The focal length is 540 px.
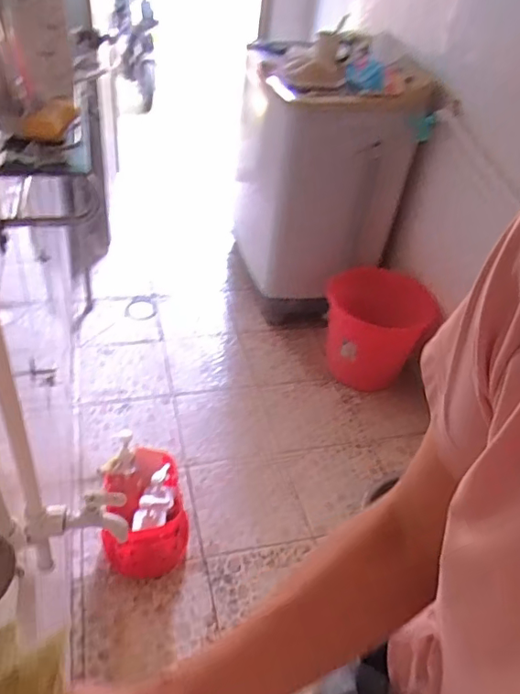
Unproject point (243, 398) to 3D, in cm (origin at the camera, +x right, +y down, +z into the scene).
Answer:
(-5.3, 17.2, 180.3)

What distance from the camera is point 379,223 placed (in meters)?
1.824

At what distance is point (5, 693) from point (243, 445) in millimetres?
1303

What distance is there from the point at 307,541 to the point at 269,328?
0.866 metres

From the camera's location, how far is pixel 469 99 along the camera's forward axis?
1657 millimetres

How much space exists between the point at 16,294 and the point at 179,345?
2.218ft

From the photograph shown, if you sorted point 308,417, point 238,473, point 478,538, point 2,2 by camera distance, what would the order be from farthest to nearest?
point 308,417, point 238,473, point 2,2, point 478,538

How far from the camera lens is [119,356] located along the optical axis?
1887 millimetres

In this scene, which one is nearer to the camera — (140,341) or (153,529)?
(153,529)

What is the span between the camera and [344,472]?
161.1 centimetres

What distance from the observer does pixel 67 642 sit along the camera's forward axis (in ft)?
3.855

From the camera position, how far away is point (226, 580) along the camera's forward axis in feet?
4.316

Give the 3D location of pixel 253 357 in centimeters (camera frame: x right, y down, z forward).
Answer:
(-2.5, 3.8, 194.5)

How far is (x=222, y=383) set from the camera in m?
1.834

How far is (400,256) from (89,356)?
1.113 m

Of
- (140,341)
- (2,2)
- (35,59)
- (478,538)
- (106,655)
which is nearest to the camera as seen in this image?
(478,538)

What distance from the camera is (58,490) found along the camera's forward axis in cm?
143.9

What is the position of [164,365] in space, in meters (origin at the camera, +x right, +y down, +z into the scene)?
(-0.333, 0.065, 1.885)

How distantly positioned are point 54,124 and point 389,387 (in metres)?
1.375

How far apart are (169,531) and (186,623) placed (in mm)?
221

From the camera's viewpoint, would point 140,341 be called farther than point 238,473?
Yes

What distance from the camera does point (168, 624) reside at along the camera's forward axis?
1.226 m

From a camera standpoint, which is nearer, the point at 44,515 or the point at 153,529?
the point at 44,515
